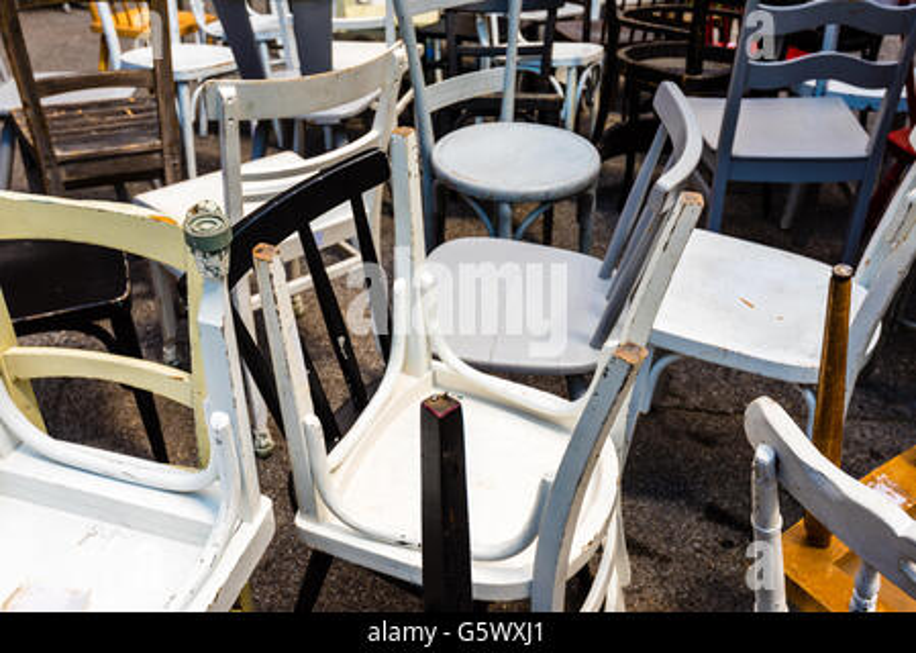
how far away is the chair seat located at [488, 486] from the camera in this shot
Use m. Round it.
Roughly 1.3 m
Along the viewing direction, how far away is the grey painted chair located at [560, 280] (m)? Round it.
Roughly 1.8 m
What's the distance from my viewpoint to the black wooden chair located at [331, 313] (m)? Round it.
Roughly 1.4 m
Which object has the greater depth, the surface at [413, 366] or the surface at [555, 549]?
The surface at [413, 366]
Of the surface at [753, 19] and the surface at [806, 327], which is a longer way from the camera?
The surface at [753, 19]
